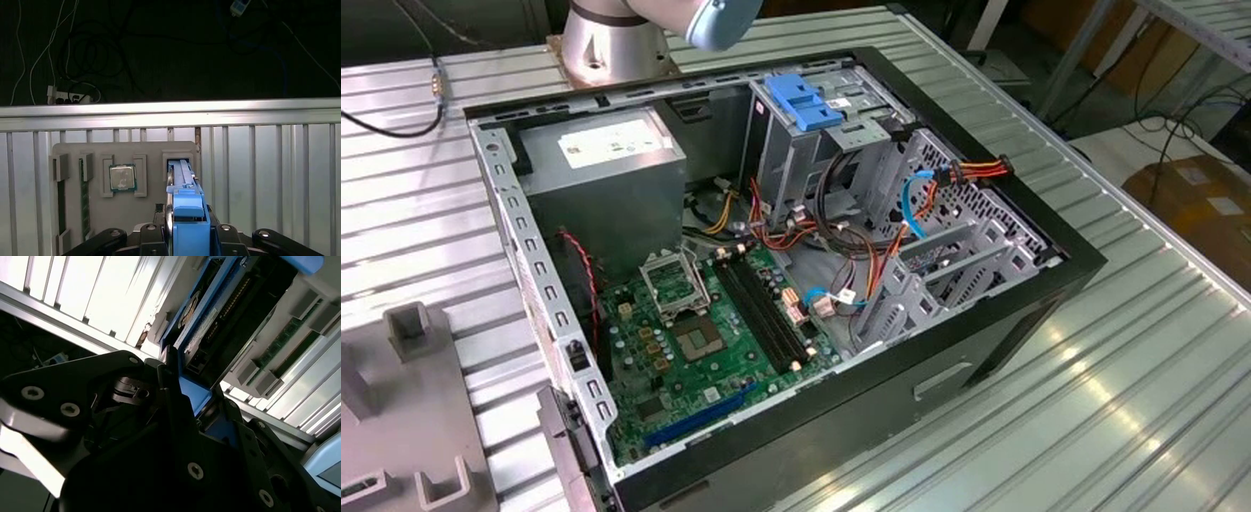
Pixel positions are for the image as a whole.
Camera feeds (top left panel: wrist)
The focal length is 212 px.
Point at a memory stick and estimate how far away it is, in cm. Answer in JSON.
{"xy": [84, 197], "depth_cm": 28.7}
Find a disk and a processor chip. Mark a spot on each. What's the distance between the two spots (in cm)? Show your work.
Disk: pixel (182, 179), depth ~ 18.1 cm
Processor chip: pixel (122, 178), depth ~ 29.0 cm
Offset across the image ~ 8.1 cm
Depth offset = 29.0 - 18.1 = 10.9 cm
Distance = sqrt(offset across the image**2 + depth offset**2) = sqrt(8.1**2 + 10.9**2) = 13.6 cm
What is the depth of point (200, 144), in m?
0.31
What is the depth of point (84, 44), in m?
1.13
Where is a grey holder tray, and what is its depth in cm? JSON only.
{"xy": [139, 205], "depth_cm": 30.3}
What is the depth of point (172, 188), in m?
0.15
